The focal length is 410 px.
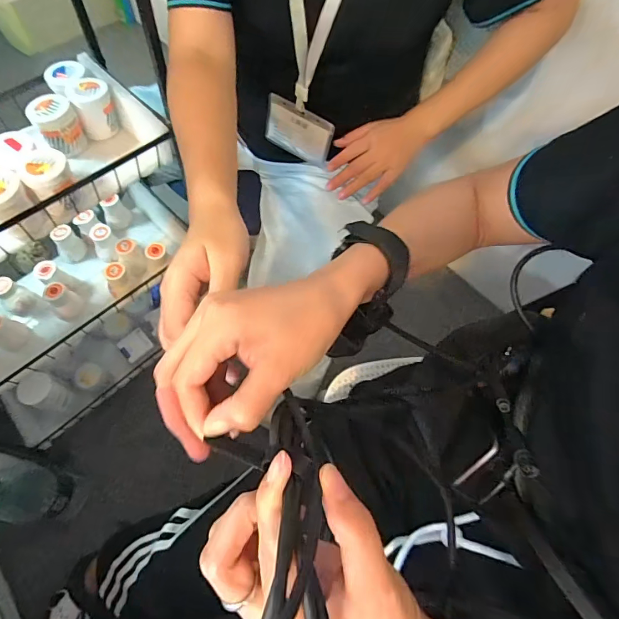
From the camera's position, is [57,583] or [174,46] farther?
[57,583]

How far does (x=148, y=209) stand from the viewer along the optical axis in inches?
31.11

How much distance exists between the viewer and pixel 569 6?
496 millimetres

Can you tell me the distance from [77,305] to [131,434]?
0.416 m

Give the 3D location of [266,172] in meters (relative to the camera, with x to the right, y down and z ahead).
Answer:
(-0.079, -0.247, 0.713)

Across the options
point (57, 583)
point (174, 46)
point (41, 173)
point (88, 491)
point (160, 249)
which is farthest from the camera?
point (88, 491)

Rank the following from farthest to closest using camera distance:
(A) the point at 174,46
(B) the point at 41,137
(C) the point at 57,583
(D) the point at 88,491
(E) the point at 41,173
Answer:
(D) the point at 88,491, (C) the point at 57,583, (B) the point at 41,137, (E) the point at 41,173, (A) the point at 174,46

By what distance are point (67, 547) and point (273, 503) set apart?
90.3 cm

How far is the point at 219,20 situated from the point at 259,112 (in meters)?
0.186

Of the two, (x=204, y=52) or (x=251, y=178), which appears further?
(x=251, y=178)

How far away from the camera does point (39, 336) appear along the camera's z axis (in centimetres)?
68.1

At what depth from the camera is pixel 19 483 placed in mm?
732

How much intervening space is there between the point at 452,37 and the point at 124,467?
1.075 meters

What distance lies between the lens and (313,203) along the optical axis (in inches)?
25.49

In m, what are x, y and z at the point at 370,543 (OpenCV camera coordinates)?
(0.024, 0.097, 0.188)

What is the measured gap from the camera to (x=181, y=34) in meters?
0.393

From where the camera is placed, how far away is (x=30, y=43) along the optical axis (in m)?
1.430

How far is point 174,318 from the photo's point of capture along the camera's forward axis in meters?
0.266

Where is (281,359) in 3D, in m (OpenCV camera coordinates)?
(-0.016, 0.025, 0.221)

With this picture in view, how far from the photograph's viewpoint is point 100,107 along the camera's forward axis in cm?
52.8

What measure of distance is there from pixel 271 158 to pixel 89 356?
601 mm

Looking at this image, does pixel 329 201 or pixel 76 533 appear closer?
pixel 329 201

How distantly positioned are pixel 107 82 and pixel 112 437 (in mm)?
778
